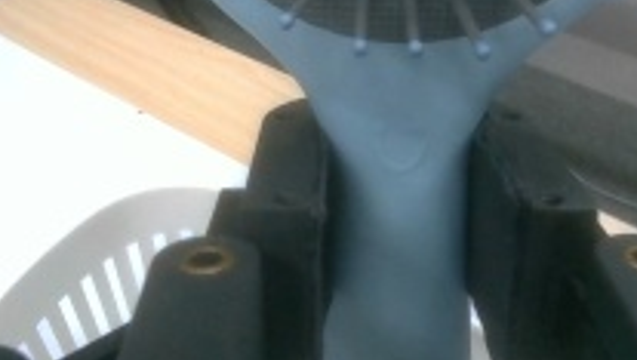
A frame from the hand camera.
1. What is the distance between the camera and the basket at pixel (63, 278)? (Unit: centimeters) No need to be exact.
Estimated at 18 centimeters.
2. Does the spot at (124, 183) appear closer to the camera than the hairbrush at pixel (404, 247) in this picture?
no
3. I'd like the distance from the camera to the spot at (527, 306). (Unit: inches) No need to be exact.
Around 3 inches.
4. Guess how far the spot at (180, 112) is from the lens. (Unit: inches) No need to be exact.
Looks like 15 inches.
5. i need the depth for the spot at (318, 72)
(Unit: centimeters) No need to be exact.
Estimated at 9 centimeters.
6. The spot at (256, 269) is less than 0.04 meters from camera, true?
no
